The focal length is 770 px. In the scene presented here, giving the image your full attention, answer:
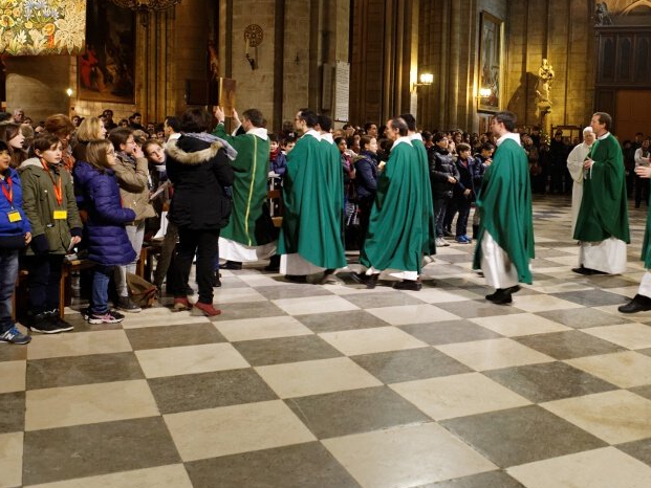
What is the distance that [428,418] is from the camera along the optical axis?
4.09m

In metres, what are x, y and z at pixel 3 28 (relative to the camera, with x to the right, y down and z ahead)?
(-5.14, -3.49, 12.98)

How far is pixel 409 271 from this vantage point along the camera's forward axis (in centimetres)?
753

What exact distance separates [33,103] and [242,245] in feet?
24.8

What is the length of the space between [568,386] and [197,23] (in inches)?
742

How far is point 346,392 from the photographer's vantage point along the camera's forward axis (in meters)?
4.51

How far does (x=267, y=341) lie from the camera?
5600 millimetres

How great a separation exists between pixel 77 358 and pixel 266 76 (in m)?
8.98

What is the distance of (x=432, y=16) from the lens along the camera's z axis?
22.2 m

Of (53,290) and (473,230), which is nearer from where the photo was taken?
(53,290)

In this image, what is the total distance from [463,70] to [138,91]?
9.76m

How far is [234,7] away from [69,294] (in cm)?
798

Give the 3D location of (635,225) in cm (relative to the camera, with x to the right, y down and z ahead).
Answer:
(547, -31, 1308)

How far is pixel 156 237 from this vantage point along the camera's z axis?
809 centimetres

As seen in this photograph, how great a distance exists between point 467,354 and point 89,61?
2274cm

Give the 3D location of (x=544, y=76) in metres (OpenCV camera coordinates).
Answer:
(7.17, -5.48, 24.41)

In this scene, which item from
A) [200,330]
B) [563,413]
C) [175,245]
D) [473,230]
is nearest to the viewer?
[563,413]

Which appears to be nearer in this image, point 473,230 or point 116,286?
point 116,286

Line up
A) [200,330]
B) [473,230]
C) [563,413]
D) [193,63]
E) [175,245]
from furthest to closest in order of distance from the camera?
[193,63] > [473,230] > [175,245] > [200,330] > [563,413]

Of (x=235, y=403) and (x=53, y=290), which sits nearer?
(x=235, y=403)

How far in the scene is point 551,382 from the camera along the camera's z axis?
4.63 meters

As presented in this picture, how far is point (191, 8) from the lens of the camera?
21284 mm

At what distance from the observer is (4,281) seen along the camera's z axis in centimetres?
551
